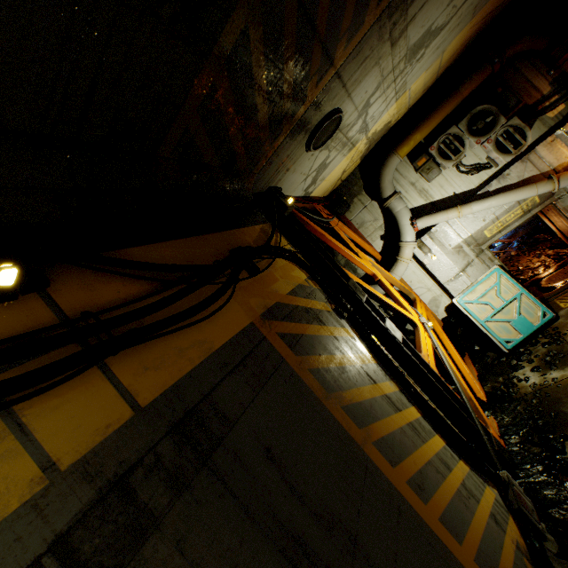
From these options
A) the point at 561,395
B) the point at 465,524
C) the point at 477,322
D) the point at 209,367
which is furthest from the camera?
the point at 477,322

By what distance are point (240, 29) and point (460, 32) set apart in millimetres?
6432

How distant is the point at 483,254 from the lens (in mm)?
8906

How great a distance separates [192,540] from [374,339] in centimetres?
346

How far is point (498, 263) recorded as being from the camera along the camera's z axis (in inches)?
349

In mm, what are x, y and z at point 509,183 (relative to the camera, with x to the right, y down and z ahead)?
(6229, -2778, 7832)

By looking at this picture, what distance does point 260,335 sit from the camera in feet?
8.95

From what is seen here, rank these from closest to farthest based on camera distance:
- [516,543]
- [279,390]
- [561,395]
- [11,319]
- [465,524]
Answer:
[11,319] → [279,390] → [465,524] → [516,543] → [561,395]

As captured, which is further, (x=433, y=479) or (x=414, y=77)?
(x=414, y=77)

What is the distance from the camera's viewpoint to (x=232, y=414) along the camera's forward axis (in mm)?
1988

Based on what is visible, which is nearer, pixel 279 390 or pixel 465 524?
pixel 279 390

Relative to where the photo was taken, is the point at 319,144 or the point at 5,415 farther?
the point at 319,144

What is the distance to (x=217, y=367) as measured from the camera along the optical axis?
215 centimetres

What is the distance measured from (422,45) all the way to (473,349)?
838 centimetres

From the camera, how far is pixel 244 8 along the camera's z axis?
7.02 feet

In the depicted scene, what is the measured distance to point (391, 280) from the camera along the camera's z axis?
8.84m

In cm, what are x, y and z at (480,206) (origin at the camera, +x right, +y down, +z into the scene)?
(551, -218, 796)

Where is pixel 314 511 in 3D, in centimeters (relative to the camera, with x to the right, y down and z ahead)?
(21, 156, 194)

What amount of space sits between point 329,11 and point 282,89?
2.61 feet

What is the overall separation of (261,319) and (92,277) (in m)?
1.50

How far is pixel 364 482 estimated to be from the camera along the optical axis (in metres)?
2.43

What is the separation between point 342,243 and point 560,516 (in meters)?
6.32

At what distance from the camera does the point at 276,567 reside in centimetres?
157
